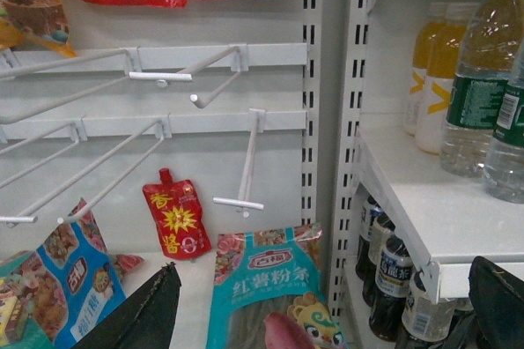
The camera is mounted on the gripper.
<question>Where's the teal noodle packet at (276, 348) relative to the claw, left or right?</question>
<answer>left</answer>
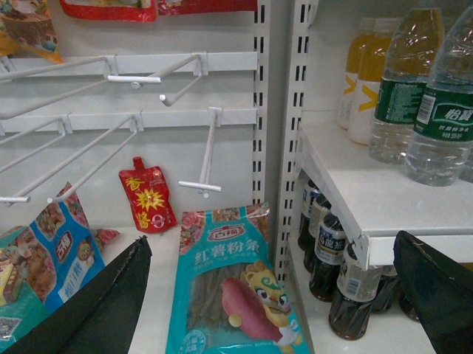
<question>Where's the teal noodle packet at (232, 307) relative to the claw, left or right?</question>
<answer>left</answer>
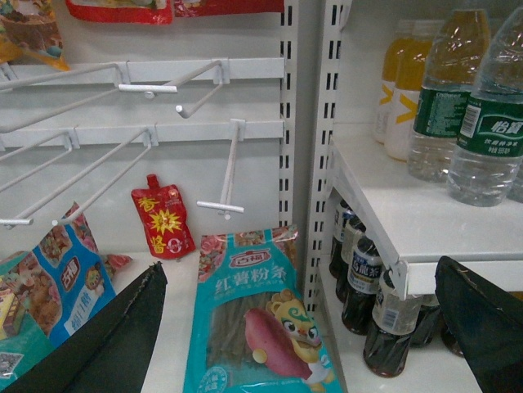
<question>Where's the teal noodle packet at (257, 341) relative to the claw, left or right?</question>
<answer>left</answer>
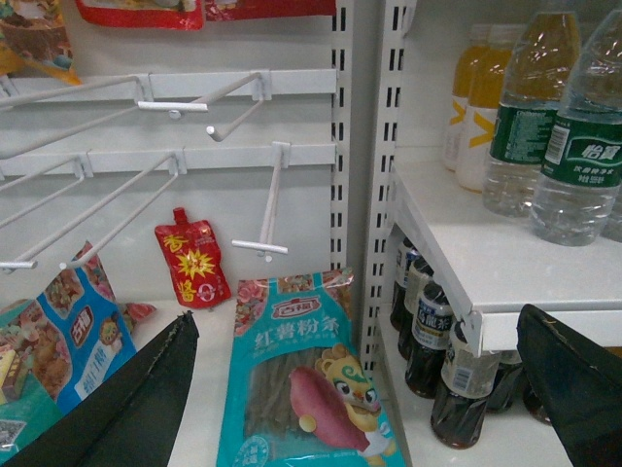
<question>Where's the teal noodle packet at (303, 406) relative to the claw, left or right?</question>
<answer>left</answer>
